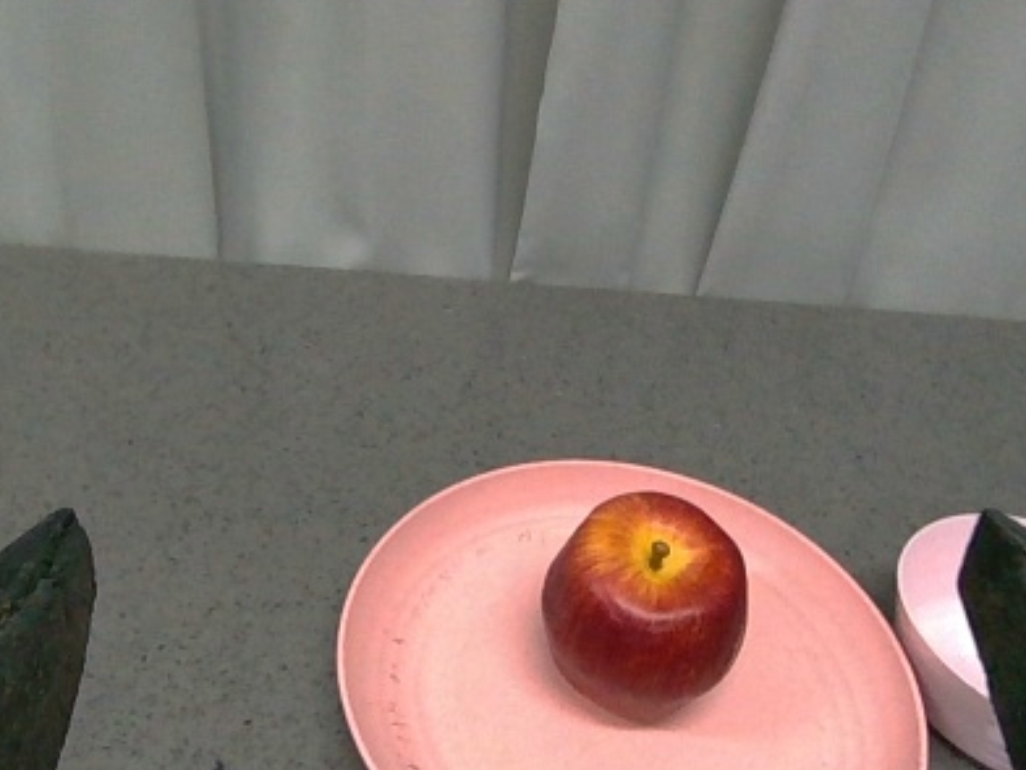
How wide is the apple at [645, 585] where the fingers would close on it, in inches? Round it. approximately 3 inches
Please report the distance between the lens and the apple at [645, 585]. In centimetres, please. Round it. approximately 39 centimetres
